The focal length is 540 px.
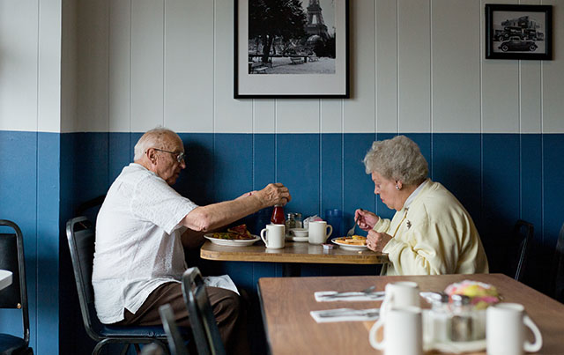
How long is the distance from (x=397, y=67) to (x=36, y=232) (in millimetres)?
2200

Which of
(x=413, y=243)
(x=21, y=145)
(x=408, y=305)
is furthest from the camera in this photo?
(x=21, y=145)

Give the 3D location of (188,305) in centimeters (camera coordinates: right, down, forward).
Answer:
(-24, 33, 140)

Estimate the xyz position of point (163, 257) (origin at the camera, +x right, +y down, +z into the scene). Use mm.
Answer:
(-578, 391, 2639)

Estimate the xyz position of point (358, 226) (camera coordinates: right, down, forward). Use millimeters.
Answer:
(449, 291, 3186)

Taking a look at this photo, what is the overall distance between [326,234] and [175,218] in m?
0.88

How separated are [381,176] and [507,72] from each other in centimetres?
122

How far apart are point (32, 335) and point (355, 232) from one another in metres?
1.83

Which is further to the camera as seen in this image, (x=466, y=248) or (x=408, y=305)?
(x=466, y=248)

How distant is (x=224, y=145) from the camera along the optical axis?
315 centimetres

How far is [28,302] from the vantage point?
9.17 ft

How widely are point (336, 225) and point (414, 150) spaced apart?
27.4 inches

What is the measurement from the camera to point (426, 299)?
5.44ft

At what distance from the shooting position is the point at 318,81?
3158 mm

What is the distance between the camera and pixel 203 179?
315 centimetres

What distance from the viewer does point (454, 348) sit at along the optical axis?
48.8 inches

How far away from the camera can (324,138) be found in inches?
125

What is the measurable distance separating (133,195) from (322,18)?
151 cm

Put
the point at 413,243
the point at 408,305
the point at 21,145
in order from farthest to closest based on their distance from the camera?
1. the point at 21,145
2. the point at 413,243
3. the point at 408,305

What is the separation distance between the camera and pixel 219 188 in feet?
10.3

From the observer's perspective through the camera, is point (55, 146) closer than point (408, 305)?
No

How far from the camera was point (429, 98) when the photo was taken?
3223 mm
